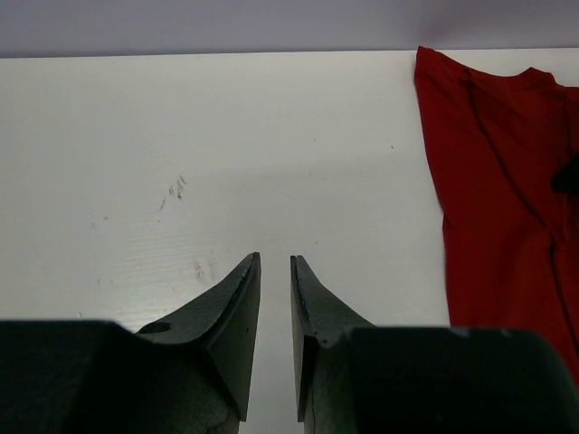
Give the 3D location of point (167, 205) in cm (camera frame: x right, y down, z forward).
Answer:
(-11.8, -1.3, 34.7)

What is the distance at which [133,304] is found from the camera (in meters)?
0.310

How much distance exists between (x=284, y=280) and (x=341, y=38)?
30.7 cm

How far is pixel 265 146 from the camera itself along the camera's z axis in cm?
38.6

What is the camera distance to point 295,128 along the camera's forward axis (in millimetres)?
400

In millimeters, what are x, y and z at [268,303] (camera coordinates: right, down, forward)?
(-18, 77, 327)

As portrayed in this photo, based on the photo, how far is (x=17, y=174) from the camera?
33.7 centimetres

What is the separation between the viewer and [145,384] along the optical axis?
39 millimetres

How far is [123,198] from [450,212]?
1.104ft

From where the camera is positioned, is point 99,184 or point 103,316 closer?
point 103,316

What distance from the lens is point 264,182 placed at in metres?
0.371

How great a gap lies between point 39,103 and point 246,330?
15.58 inches

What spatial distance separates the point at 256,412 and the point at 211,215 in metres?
0.181

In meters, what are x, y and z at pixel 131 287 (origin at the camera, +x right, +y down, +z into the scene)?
(-0.140, 0.061, 0.315)

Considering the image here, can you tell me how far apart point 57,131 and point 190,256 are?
0.631 ft

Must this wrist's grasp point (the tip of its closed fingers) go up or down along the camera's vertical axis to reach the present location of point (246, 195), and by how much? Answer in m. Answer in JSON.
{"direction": "up", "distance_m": 0.042}

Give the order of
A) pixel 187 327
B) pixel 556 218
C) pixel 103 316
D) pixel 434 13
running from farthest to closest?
pixel 434 13, pixel 556 218, pixel 103 316, pixel 187 327

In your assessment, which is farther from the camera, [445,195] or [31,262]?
[445,195]

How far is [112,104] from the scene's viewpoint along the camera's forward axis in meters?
0.378

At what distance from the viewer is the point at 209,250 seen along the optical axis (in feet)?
1.104

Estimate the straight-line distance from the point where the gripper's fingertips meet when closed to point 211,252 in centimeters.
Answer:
19.9

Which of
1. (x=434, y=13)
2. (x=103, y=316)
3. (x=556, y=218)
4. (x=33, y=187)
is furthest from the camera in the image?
(x=434, y=13)

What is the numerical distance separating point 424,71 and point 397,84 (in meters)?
0.035

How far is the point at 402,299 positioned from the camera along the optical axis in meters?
0.346

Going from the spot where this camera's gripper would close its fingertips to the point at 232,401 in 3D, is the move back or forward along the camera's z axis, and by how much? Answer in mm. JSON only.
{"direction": "back", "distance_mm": 72}

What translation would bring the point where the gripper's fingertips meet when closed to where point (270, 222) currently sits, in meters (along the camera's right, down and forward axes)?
(-0.011, -0.014, 0.206)

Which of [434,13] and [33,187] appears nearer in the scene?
[33,187]
